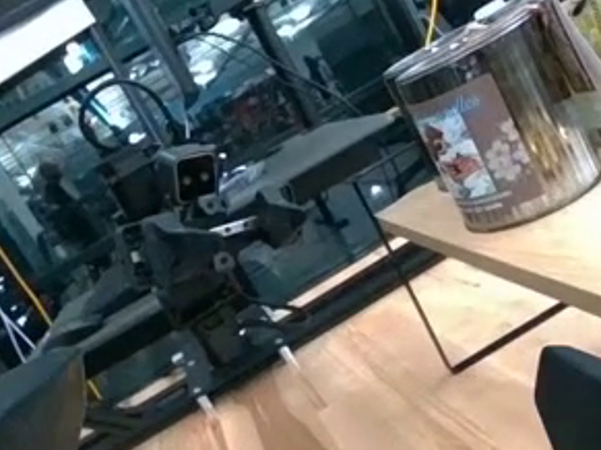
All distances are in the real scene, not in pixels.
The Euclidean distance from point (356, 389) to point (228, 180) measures 26 cm.
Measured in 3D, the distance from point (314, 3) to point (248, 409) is 362 cm.
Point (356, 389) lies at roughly 61 cm from the camera.
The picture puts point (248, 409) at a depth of 69 cm.
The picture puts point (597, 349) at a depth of 49 cm.
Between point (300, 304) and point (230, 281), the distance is 14 cm.
